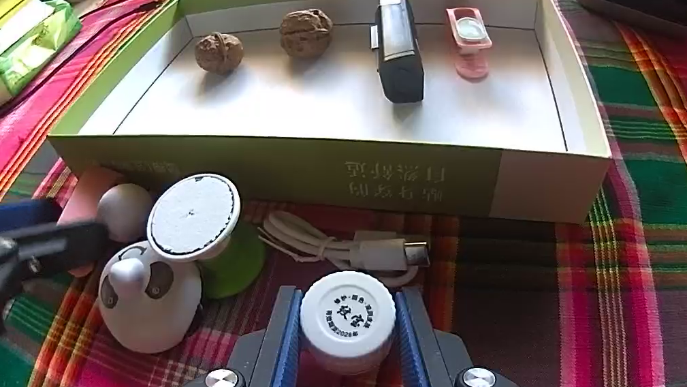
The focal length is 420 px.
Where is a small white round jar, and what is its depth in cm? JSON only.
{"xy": [347, 321], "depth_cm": 11.1}
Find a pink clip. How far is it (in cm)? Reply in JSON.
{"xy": [468, 37], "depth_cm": 18.9}
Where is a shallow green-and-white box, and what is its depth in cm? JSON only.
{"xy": [552, 172], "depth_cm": 12.2}
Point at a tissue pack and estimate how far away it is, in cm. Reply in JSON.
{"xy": [13, 56], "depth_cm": 28.4}
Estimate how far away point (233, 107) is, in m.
0.215
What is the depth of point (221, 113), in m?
0.214
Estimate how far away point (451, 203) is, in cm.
14.4
